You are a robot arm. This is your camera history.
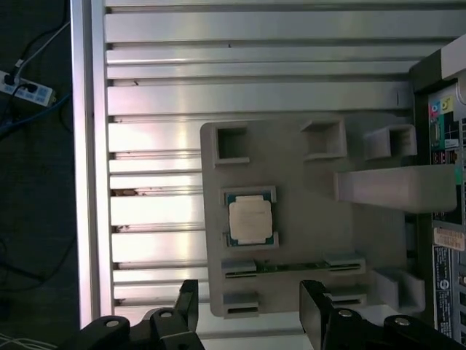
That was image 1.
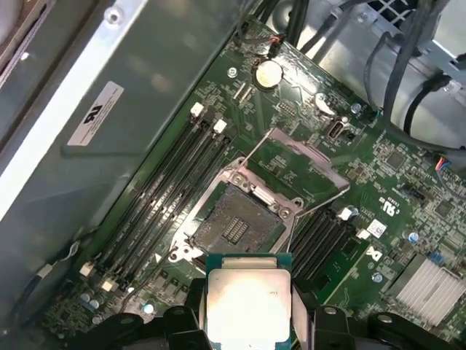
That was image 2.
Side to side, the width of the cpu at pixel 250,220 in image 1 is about 44 mm.
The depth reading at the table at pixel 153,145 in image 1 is 312 mm.
